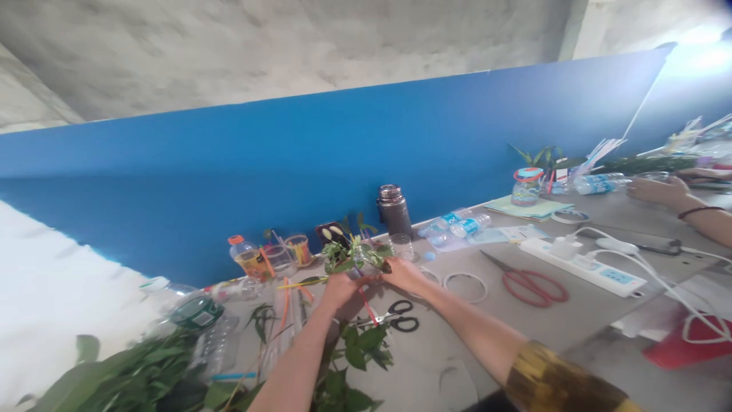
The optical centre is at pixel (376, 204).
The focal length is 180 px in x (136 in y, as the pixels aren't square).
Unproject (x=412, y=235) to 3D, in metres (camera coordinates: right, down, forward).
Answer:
(0.126, 0.141, 0.627)

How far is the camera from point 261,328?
0.404 m

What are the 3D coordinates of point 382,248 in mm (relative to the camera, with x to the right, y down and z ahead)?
(21, 200, 618)

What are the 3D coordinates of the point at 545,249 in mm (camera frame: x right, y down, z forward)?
(427, 151, 456)

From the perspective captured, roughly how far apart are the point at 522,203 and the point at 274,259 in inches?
37.36

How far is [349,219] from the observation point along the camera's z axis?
1.909 ft

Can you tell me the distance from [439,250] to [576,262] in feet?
0.963

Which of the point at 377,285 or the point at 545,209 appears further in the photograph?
the point at 545,209

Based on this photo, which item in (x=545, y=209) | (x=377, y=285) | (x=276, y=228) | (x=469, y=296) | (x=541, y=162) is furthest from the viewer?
(x=541, y=162)

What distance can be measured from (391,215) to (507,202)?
541 millimetres

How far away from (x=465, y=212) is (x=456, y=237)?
0.453 feet

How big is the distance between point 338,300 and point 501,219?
2.005 feet

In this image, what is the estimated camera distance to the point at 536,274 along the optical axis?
421 millimetres

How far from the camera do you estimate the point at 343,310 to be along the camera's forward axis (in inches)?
16.20

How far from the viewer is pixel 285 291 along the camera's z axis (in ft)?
1.635

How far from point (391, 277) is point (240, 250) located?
42.1 centimetres

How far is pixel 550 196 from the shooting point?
74.6 cm

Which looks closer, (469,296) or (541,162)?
(469,296)

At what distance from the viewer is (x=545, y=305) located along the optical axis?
1.175 ft

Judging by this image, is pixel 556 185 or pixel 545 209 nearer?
pixel 545 209

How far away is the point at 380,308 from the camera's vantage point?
0.400 metres

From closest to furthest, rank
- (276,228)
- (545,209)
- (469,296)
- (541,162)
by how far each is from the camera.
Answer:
(469,296) → (276,228) → (545,209) → (541,162)

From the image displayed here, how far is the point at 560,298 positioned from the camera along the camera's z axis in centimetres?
36.4
